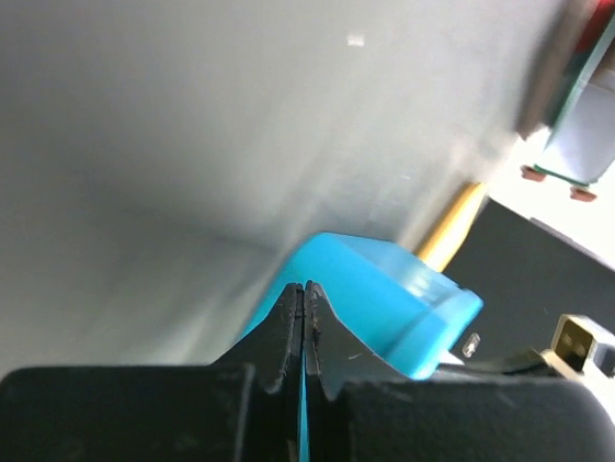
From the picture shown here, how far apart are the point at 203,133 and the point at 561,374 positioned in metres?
0.416

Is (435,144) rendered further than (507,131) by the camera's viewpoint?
No

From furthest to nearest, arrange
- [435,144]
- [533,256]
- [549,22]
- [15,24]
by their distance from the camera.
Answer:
[533,256] → [549,22] → [435,144] → [15,24]

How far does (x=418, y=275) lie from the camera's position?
221mm

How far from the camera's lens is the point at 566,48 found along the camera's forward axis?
0.363 meters

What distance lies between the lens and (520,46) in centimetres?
28.6

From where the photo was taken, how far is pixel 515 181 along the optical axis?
2.418 feet

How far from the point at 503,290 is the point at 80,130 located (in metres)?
0.826

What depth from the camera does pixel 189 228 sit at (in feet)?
0.338

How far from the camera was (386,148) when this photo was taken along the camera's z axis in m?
0.185

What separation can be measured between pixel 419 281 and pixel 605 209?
1.998ft

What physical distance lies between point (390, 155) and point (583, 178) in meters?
0.464

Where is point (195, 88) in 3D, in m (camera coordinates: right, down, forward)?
(-0.021, -0.027, 0.080)

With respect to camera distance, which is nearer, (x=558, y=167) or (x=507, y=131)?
(x=507, y=131)

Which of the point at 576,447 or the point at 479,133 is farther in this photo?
the point at 479,133

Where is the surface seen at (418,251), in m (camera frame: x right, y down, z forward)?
(0.111, 0.021, 0.431)

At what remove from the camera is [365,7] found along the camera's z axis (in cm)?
11.1

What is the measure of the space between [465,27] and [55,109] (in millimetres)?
172

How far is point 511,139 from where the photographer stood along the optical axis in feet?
1.812

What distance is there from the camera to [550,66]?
41.5 cm

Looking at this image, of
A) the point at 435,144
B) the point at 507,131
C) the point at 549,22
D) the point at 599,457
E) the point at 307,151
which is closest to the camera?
the point at 599,457

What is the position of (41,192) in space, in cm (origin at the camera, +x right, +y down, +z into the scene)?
(-4.2, -0.6, 6.6)

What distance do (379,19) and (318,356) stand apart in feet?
0.307
